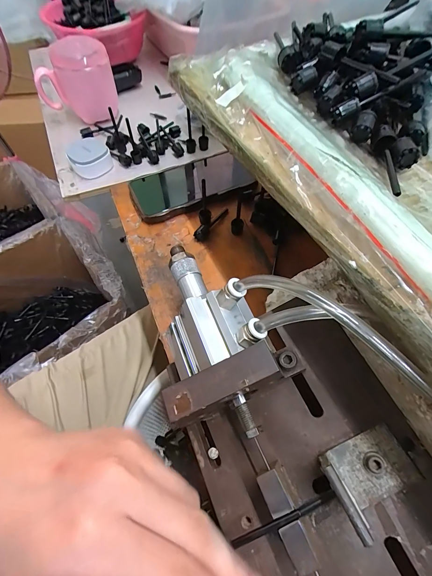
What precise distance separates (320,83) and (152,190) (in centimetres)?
32.7

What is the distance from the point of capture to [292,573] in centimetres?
17.6

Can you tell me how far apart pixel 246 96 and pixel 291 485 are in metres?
0.29

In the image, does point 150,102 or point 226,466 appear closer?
point 226,466

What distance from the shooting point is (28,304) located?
2.599ft

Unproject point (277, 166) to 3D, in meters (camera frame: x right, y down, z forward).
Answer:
(0.042, -0.083, 0.190)

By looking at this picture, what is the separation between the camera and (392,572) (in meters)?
0.16

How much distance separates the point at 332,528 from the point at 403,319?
5.69 inches

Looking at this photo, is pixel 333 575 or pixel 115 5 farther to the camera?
pixel 115 5

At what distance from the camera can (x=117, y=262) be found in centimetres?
103.2

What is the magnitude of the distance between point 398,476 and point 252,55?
0.33 meters

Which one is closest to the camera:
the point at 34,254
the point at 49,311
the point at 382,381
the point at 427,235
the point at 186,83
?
the point at 427,235

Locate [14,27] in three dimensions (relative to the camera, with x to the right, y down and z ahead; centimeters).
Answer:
(-76.8, -99.2, 106.4)

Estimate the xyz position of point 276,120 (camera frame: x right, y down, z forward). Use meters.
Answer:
(0.043, -0.120, 0.200)

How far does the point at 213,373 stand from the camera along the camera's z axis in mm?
166

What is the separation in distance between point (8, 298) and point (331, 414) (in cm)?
83.7

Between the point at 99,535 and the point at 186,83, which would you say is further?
the point at 186,83

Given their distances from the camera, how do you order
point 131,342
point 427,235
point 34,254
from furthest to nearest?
point 34,254 > point 131,342 > point 427,235

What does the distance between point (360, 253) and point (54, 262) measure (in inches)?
30.84

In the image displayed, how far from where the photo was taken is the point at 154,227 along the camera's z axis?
13.91 inches

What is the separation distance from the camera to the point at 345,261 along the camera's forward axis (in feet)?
0.50

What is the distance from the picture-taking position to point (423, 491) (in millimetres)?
173

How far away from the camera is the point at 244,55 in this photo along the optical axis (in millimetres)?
240
